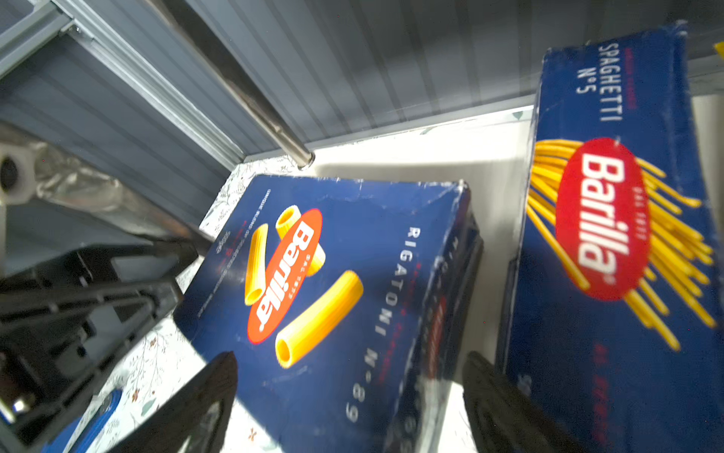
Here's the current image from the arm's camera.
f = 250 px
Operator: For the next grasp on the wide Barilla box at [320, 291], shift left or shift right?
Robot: left
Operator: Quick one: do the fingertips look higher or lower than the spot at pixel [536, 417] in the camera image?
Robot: higher
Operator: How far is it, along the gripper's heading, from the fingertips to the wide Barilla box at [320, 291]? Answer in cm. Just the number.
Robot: 5.2
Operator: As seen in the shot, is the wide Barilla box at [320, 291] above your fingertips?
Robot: yes
